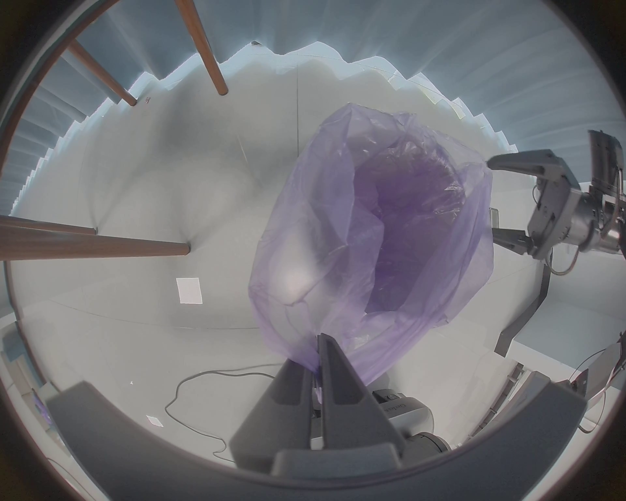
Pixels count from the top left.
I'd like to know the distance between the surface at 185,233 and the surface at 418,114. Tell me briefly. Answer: ~75.8 cm
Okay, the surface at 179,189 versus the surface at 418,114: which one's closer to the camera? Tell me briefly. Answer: That's the surface at 179,189.
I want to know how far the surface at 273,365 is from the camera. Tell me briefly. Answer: Roughly 39.8 cm.
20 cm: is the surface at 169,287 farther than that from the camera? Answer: Yes
